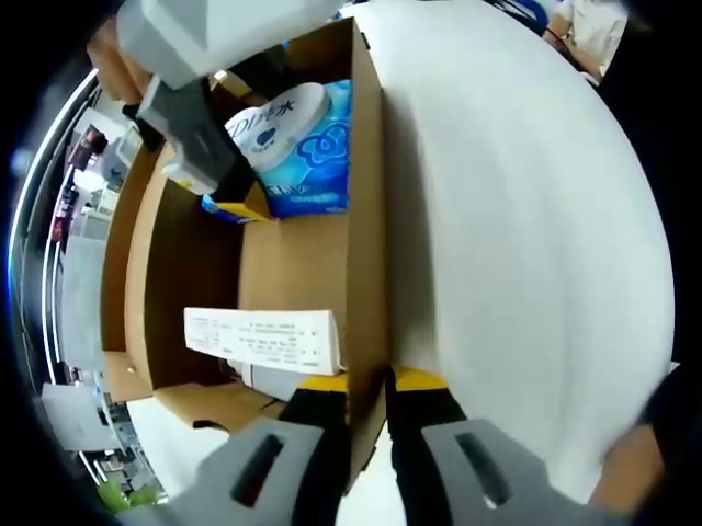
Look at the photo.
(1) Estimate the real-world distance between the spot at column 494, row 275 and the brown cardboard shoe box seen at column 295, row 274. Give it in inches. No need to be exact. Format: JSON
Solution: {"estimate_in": 6}
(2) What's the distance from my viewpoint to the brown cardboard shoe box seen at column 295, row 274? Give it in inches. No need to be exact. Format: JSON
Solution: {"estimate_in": 7}
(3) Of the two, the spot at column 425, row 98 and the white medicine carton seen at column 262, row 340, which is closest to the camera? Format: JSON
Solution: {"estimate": "white medicine carton seen at column 262, row 340"}
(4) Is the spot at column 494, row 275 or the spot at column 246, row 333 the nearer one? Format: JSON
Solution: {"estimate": "spot at column 246, row 333"}
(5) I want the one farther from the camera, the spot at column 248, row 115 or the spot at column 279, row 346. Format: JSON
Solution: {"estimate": "spot at column 248, row 115"}
